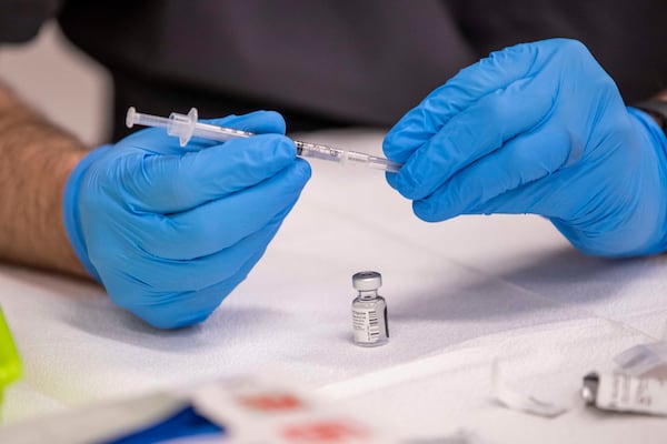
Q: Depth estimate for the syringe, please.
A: 67.2cm
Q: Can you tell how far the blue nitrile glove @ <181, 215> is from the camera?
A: 66.2cm
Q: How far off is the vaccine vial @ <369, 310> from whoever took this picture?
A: 66.8cm
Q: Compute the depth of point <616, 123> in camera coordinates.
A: 68.8cm
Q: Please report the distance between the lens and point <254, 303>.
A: 74.6cm
